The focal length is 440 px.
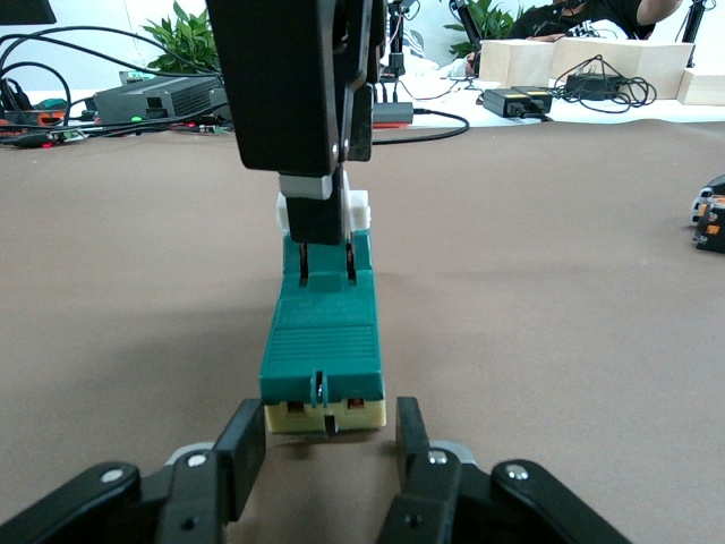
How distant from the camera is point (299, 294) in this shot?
0.193 meters

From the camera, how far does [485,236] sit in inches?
12.11

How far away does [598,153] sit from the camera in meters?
0.485

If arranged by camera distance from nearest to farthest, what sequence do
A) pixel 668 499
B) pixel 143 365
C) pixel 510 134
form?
pixel 668 499, pixel 143 365, pixel 510 134

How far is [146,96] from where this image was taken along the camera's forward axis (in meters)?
0.650

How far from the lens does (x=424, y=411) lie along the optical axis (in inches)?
6.75

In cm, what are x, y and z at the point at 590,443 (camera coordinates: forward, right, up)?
(15.6, 8.1, -6.0)

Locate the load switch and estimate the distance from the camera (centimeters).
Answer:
[324,340], 16.6 centimeters

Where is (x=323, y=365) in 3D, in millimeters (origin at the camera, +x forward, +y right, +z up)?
(154, -15, -31)

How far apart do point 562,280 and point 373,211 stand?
0.157m

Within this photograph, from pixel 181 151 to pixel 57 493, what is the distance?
1.674 ft

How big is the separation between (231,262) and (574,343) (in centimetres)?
20.6

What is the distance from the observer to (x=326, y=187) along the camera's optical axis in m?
0.155

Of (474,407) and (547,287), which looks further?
(547,287)

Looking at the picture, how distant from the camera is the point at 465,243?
11.79 inches

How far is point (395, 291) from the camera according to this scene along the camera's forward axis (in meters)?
0.248

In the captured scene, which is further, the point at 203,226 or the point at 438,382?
the point at 203,226

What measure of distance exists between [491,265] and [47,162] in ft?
1.748
